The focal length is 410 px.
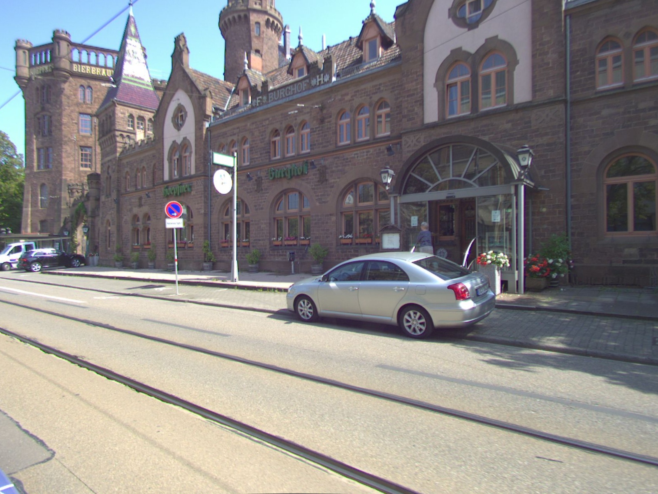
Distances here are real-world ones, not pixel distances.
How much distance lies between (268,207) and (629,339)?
1537cm

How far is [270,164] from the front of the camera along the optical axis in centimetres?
1970

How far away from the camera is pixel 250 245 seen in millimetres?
20533

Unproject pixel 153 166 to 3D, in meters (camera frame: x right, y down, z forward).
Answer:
(-11.65, -5.17, 26.30)

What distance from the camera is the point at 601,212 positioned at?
12196 millimetres

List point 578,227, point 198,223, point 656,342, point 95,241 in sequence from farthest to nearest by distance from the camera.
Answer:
point 95,241, point 198,223, point 578,227, point 656,342

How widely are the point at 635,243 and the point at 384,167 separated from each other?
26.4 ft

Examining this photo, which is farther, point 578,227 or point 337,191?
point 337,191

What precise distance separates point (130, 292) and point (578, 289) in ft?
51.3

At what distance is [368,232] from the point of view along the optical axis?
1713 centimetres

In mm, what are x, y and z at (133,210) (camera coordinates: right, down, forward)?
(-13722, -2500, 27707)

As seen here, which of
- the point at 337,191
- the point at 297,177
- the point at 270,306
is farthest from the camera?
the point at 297,177

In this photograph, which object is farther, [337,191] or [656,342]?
[337,191]

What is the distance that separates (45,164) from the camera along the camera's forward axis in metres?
41.1

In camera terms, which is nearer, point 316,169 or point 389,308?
point 389,308

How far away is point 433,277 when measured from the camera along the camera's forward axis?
746cm

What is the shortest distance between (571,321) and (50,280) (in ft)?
85.6

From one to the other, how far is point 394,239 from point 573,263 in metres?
5.06

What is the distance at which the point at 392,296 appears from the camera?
7.79 meters

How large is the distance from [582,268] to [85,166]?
147ft

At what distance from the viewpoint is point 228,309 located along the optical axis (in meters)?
11.5

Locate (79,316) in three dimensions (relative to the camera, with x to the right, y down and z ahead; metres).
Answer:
(-6.08, 1.64, 9.56)

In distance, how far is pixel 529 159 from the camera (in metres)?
10.7
